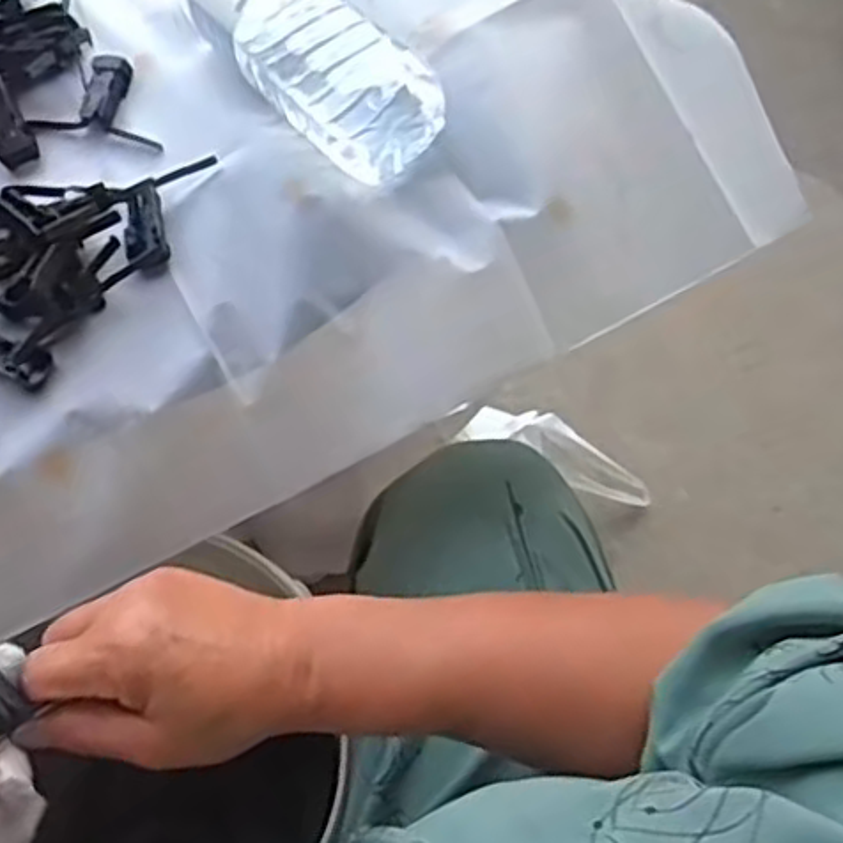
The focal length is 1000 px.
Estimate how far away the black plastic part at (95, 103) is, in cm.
57.1
